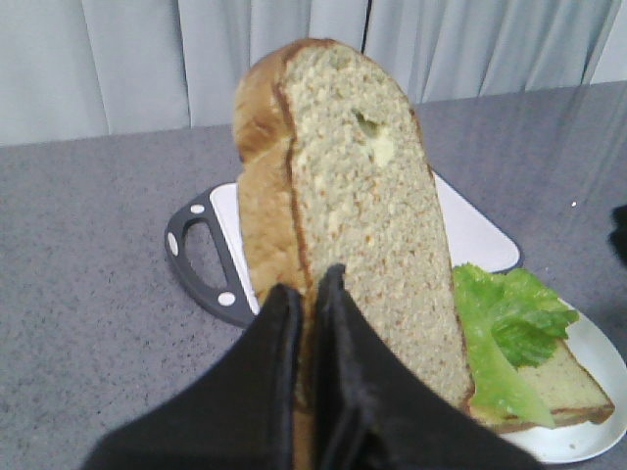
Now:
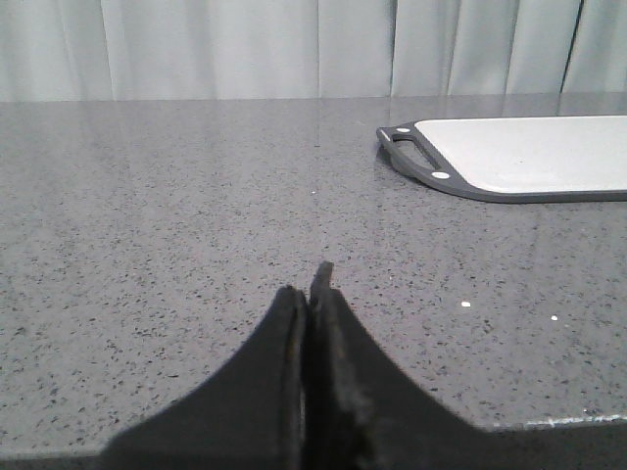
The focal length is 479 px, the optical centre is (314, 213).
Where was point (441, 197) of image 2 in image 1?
[226, 333]
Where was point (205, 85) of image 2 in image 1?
out of view
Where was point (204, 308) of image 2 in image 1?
out of view
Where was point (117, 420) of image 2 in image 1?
out of view
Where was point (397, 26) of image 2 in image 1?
[186, 59]
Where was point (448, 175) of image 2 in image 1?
[233, 298]
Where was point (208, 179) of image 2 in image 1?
out of view
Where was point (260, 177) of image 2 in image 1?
[33, 325]
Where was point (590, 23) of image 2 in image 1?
[374, 46]
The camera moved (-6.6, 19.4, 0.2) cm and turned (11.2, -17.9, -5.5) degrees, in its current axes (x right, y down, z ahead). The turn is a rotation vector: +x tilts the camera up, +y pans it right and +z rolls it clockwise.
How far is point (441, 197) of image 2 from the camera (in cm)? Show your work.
Same point in image 1: (226, 333)
Lens distortion: small
Corrected for the turn = (226, 333) rotated by (-11.2, 17.9, 5.5) degrees = (360, 435)
Disparity in y = 435 - 197 = 238 px
Pixels from centre = 435 - 213 = 222 px
Depth = (focal length × move down - pixels from centre × move ahead) / disparity = (479 × 19.4 - 222 × 0.2) / 238 = (9292.6 - 44.4) / 238 = 9248.2 / 238 = 38.9 cm
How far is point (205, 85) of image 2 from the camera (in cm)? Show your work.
Same point in image 1: out of view, so can't triangulate
Depth ≈ 74.5 cm
